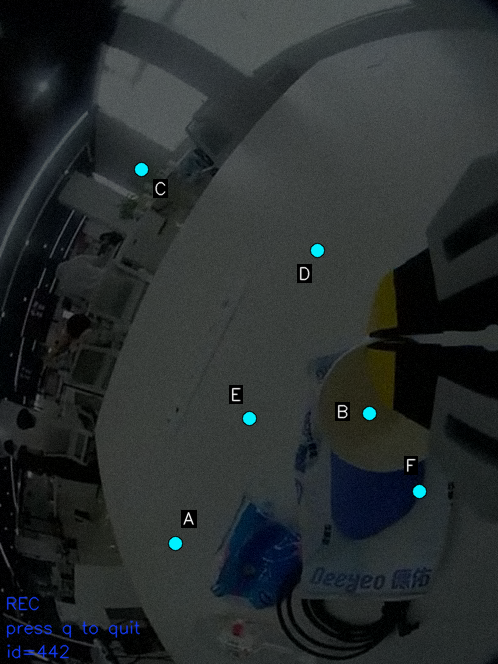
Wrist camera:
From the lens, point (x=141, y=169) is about 400.7 cm away.
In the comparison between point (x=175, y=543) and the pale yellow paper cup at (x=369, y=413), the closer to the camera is the pale yellow paper cup at (x=369, y=413).
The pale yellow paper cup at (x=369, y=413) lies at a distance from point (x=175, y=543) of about 39.8 cm.
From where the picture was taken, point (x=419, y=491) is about 12.1 cm away.
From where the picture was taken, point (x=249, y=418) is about 29.3 cm away.
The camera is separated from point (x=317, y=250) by 30.8 cm.
